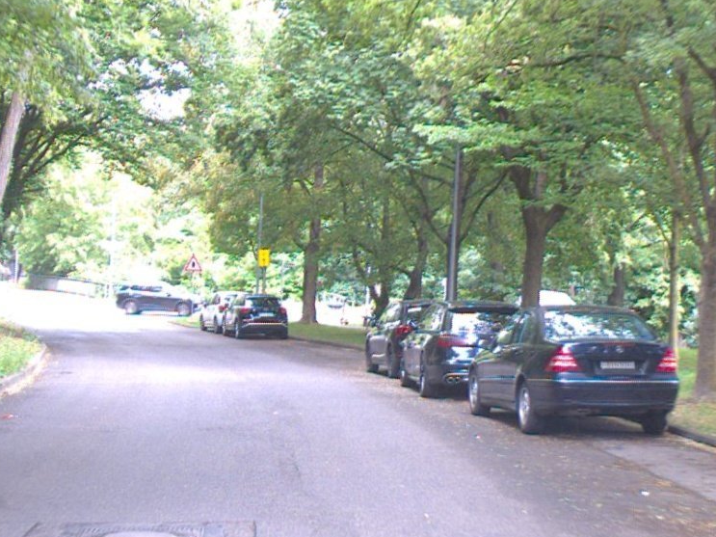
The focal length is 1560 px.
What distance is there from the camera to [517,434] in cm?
1769

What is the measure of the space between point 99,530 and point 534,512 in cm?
313

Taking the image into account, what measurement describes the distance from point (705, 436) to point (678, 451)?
40.5 inches

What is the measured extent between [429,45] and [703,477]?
39.7 feet

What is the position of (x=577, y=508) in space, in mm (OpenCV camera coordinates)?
(1621, 1681, 11361)

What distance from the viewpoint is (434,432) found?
1783cm

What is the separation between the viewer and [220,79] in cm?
5192

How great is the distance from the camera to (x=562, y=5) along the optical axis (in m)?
21.7

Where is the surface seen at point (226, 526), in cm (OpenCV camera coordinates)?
(-86, 162, 1027)

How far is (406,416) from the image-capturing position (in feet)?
65.6

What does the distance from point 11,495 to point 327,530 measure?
125 inches

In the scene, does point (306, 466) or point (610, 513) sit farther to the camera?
point (306, 466)

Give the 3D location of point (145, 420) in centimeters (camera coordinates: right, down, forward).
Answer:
(-263, 180, 1944)

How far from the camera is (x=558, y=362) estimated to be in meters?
16.9

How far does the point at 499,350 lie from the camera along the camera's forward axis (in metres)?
19.5

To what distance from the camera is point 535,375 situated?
57.2ft

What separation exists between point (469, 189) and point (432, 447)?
1215 inches

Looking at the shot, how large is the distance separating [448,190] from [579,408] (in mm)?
33233

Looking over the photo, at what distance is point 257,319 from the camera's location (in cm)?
5379
